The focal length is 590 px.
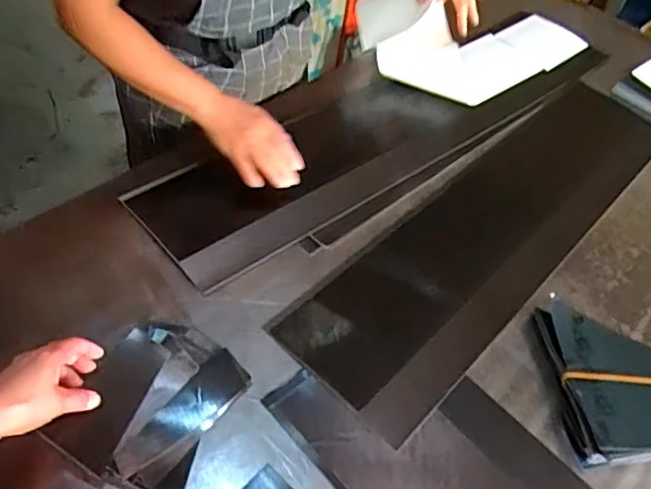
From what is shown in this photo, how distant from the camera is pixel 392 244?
32.20 inches

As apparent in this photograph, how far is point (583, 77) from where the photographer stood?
112.8 cm

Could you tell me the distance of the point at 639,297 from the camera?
81.0 cm

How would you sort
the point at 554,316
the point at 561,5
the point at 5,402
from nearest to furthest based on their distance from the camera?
1. the point at 5,402
2. the point at 554,316
3. the point at 561,5

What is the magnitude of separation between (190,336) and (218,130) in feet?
0.951

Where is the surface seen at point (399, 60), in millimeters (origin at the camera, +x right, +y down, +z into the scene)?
(128, -320, 1012)

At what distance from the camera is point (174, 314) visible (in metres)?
0.693

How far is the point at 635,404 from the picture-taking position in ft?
2.101

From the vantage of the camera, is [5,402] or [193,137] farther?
[193,137]

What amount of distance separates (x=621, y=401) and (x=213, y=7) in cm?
68.8

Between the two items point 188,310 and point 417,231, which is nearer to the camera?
point 188,310

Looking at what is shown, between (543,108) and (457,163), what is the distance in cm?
25.7

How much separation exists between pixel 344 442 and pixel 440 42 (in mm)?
724

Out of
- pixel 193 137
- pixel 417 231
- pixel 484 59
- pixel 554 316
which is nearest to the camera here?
pixel 554 316

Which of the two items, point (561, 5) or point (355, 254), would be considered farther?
point (561, 5)

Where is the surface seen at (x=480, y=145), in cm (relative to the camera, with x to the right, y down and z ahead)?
(25.7, -16.4, 96.9)

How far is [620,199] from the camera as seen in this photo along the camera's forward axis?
36.56 inches

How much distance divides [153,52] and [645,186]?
2.575ft

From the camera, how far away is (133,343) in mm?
660

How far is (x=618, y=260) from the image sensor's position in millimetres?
852

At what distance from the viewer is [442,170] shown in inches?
36.46

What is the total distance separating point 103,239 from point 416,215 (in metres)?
0.436

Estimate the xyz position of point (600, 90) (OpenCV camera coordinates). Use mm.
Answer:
(526, -296, 1112)
